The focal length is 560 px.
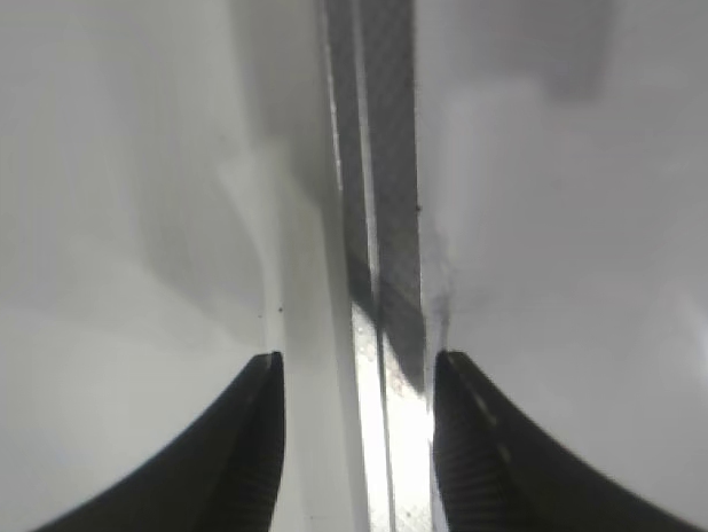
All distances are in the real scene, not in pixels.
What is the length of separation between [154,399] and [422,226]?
7.5cm

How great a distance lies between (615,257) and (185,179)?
0.102m

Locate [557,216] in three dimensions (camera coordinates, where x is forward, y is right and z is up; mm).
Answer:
(131, 47, 12)

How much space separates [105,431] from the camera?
0.138 metres

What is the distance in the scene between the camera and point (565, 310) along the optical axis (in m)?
0.141

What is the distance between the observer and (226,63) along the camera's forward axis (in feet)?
0.358

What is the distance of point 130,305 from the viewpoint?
0.126m

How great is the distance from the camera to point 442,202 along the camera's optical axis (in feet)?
0.408

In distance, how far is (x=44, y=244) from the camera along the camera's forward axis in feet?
0.390

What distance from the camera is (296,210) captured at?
4.79 inches

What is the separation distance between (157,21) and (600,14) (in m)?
0.088

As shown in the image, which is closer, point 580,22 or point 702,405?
point 580,22

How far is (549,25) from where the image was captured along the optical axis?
11.3cm

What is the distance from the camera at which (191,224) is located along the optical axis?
0.395 feet

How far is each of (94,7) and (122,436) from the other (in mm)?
96

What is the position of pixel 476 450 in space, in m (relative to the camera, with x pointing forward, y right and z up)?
(0.089, 0.019, -0.028)

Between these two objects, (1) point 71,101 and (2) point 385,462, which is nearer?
(1) point 71,101

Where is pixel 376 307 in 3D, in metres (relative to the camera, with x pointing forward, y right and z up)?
(0.132, 0.005, -0.010)

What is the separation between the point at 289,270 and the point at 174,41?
0.052 m
